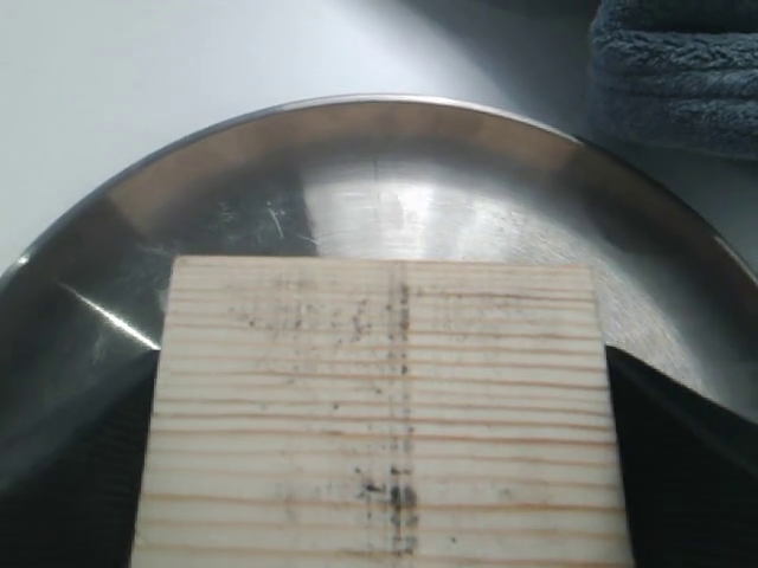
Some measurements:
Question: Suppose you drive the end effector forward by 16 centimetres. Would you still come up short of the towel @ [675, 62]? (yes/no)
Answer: no

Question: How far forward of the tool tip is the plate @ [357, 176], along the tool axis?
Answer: 9.7 centimetres

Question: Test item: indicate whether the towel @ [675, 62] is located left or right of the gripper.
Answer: right

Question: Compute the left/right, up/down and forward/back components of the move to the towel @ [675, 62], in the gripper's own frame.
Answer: right 8.3 centimetres, up 6.5 centimetres and forward 7.5 centimetres

